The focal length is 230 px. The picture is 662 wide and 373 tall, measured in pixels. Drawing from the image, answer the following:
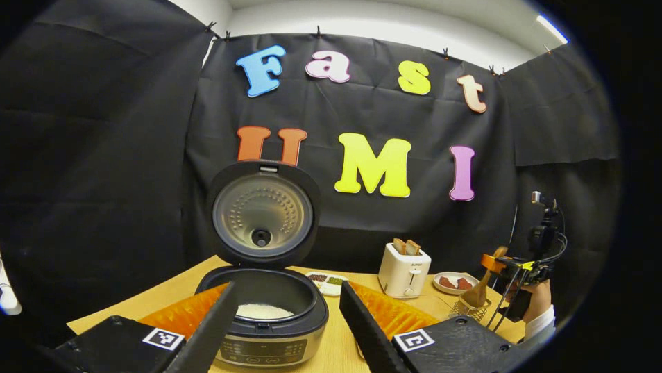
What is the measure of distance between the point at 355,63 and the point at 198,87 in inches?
30.80

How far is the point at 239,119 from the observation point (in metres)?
0.889

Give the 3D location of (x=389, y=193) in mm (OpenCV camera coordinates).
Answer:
(245, 32, 898)

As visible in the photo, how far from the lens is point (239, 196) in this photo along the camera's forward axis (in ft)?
1.276

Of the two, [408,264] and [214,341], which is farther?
[408,264]

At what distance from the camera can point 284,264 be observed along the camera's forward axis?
417 mm

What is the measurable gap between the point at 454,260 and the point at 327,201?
25.82 inches

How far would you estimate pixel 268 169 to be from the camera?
0.364 meters

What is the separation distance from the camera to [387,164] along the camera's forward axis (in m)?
0.907

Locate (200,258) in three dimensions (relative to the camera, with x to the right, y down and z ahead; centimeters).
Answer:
(-59.0, 38.5, 84.6)

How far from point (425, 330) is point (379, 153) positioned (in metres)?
0.880

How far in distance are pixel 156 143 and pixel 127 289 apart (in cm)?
72.3

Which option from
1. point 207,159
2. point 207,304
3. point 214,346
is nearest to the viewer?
point 214,346

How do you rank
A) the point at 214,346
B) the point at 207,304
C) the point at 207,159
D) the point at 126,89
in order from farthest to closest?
the point at 207,159, the point at 126,89, the point at 207,304, the point at 214,346

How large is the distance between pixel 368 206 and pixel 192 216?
2.552 ft

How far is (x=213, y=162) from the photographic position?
85.0cm

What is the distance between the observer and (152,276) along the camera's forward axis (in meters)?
0.644

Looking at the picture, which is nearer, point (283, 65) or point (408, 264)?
point (408, 264)

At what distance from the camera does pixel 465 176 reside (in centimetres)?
88.4

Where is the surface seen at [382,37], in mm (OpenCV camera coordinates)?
(333, -951, 963)

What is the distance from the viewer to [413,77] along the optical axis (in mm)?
931

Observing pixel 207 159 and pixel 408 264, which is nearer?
pixel 408 264
